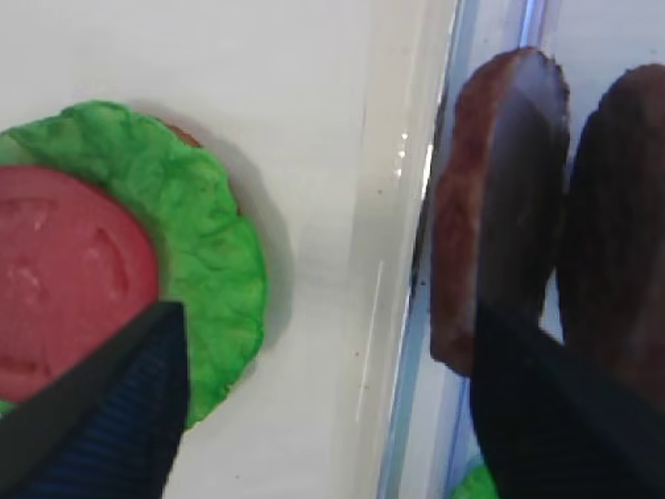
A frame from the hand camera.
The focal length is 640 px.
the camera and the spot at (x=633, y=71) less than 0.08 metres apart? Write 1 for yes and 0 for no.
0
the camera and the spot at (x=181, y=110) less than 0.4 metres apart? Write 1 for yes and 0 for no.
1
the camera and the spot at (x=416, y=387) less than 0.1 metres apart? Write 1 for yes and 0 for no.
0
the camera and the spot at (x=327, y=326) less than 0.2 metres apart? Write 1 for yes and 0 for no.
0
